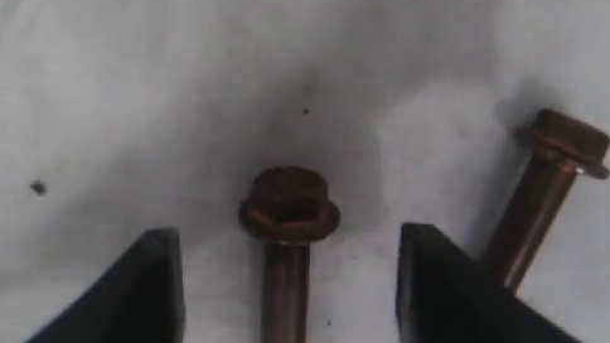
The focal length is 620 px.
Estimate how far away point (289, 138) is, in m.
0.127
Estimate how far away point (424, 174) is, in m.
0.137
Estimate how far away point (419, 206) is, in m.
0.139
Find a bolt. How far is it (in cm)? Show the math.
Pixel: (569, 148)
Edge pixels: (483, 253), (587, 125)
Span in the image = sqrt((587 - 483)^2 + (253 - 125)^2) = 165 px
True span: about 3.6 cm
Depth = focal length * true span / span in the image = 620 * 3.6 / 165 = 13.5 cm
